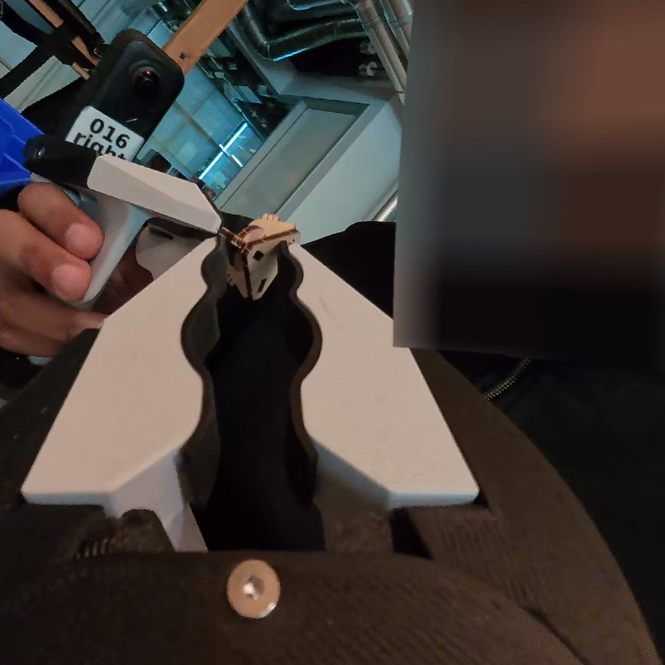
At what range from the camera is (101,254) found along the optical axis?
162 millimetres

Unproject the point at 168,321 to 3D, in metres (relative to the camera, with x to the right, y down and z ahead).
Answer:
(-0.037, -0.003, 0.092)

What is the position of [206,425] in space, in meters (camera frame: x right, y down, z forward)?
(-0.022, 0.015, 0.073)

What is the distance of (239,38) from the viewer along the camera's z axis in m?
3.767

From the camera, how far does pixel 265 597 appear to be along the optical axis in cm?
5.5

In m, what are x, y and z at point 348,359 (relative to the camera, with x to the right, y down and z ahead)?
(0.002, 0.005, 0.090)

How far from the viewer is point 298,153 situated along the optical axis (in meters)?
3.762

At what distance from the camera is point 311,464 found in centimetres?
7.5

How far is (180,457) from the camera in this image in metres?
0.068

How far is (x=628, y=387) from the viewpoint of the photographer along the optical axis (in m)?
0.259

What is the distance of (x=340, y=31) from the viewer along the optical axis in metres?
3.163

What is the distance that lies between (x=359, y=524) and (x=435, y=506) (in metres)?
0.012

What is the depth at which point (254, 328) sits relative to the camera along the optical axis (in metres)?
0.341

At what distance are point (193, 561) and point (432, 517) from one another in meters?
0.033

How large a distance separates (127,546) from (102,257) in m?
0.134
